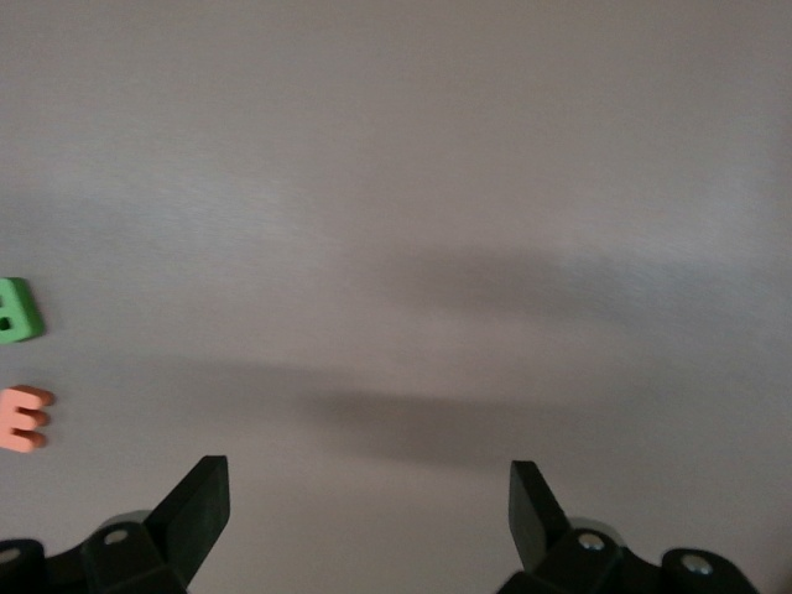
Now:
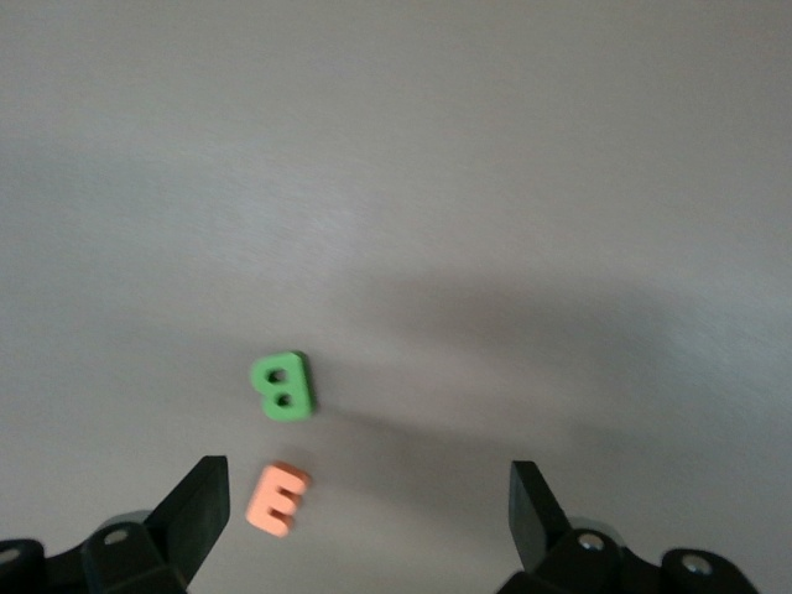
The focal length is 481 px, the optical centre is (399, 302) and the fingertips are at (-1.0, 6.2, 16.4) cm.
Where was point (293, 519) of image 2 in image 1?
[43, 435]
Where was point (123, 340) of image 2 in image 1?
out of view
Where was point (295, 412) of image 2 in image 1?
[15, 334]
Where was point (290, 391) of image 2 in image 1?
[9, 314]
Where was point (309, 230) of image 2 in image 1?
out of view
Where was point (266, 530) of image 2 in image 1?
[10, 448]
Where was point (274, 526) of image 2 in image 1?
[17, 444]
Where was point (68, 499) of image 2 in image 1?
out of view
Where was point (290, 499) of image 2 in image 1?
[31, 416]
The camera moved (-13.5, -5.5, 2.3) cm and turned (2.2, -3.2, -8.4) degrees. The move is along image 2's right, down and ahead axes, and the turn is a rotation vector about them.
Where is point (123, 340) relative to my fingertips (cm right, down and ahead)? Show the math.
Match in image 1: out of view, so can't triangulate
Estimated depth ≈ 23.5 cm
Right of the camera ≈ -13.7 cm
Down from the camera ≈ 1.9 cm
From the fingertips = (right, down, depth) - fingertips = (-13.7, 1.9, 23.5) - (-1.0, 6.2, 16.4) = (-12.7, -4.3, 7.1) cm
Between the fingers? no
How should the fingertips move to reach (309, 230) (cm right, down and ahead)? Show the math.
Match in image 1: out of view, so can't triangulate
Estimated depth ≈ 22.6 cm
Right of the camera = (x - centre x) · depth / focal length = (309 - 399) · 22.6 / 481 = -4.2 cm
Down from the camera = (y - centre y) · depth / focal length = (230 - 302) · 22.6 / 481 = -3.4 cm
From the fingertips = (right, down, depth) - fingertips = (-4.2, -3.4, 22.6) - (-1.0, 6.2, 16.4) = (-3.2, -9.6, 6.2) cm
Between the fingers? no
